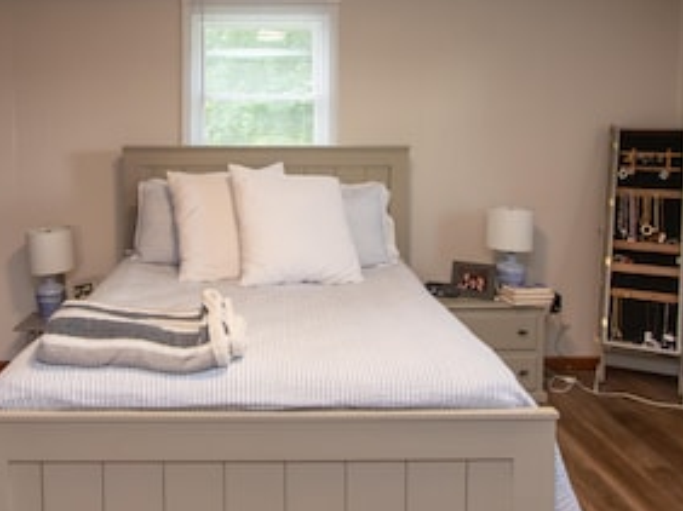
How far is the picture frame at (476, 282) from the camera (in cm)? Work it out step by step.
Opposite edges: (449, 279), (497, 279)
Physical size ≈ 24.4 cm
Size in the image = 497 - 449 = 48 px
Focal length ≈ 730 px
Depth = focal length · physical size / size in the image = 730 · 24.4 / 48 = 371.1 cm
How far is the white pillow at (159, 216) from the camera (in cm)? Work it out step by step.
Opposite edges: (157, 178), (157, 264)
Physical size ≈ 40.4 cm
Size in the image = 264 - 178 = 86 px
Depth = focal length · physical size / size in the image = 730 · 40.4 / 86 = 342.9 cm
